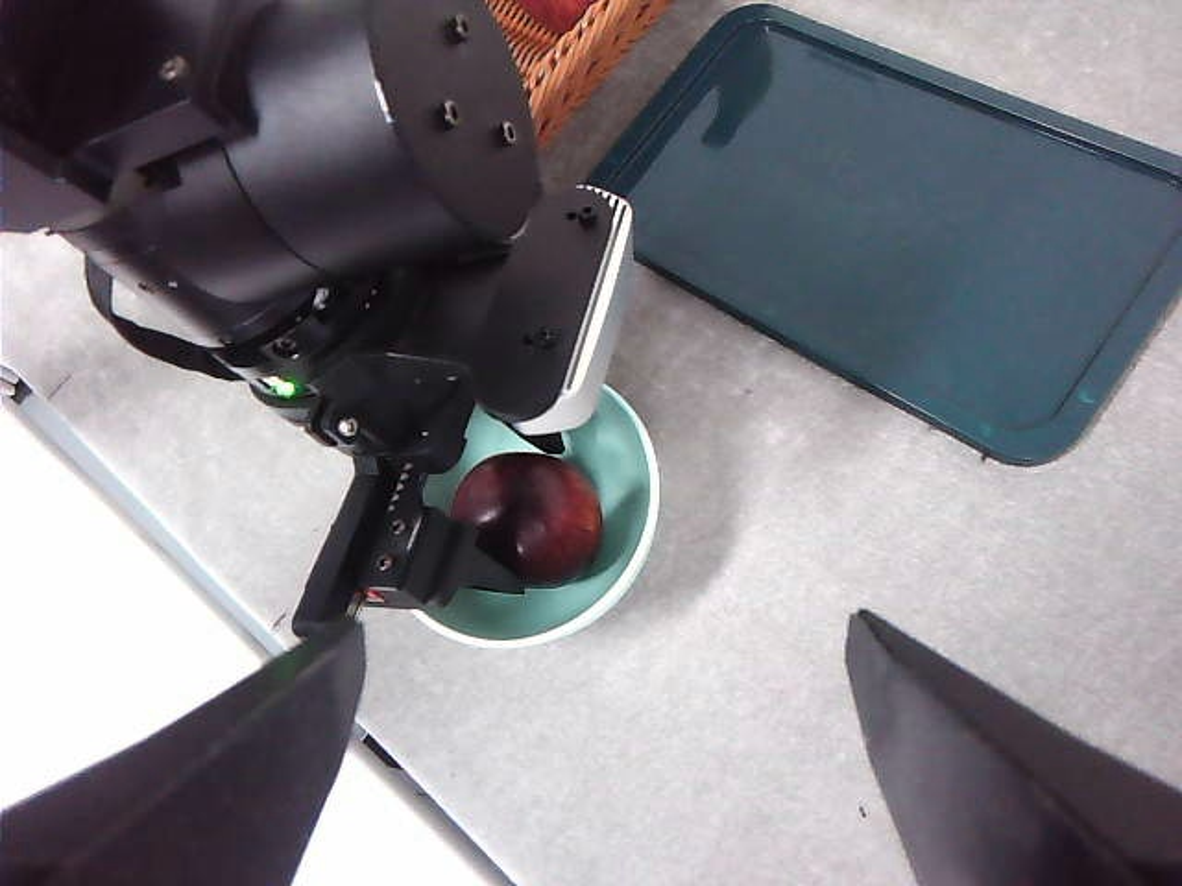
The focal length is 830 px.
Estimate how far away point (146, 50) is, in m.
0.15
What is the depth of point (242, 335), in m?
0.20
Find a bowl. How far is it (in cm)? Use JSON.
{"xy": [630, 484], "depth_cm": 36.5}
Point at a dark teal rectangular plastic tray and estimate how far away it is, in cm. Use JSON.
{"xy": [913, 222], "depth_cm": 39.3}
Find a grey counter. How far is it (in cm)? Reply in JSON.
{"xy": [774, 536], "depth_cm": 36.0}
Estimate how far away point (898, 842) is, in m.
0.31
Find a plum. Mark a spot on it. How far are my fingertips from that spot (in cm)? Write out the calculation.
Where the fingertips would meet: pixel (612, 640), depth ≈ 12.3 cm
Plum: pixel (527, 519), depth ≈ 32.9 cm
Ahead = object depth - fingertip depth = 32.9 - 12.3 = 20.6 cm
Right of the fingertips ≈ -3.2 cm
Down from the fingertips ≈ 0.2 cm
Straight-line distance = √(ahead² + right² + down²) = √(20.6² + (-3.2)² + 0.2²) = 20.8 cm
